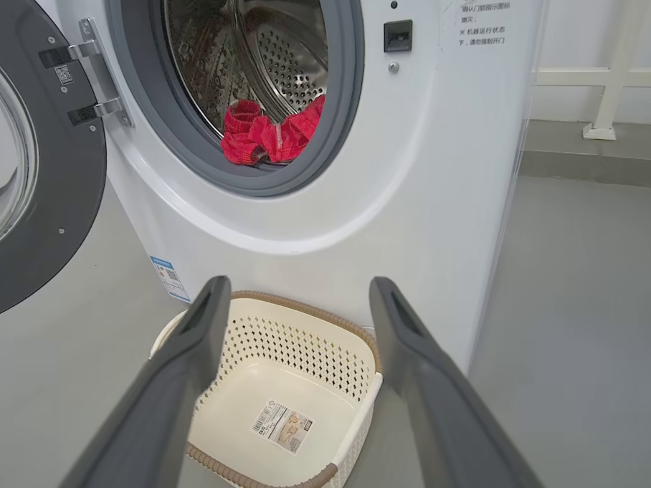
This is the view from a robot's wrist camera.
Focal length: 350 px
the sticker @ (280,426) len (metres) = 0.075
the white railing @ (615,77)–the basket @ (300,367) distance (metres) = 1.008
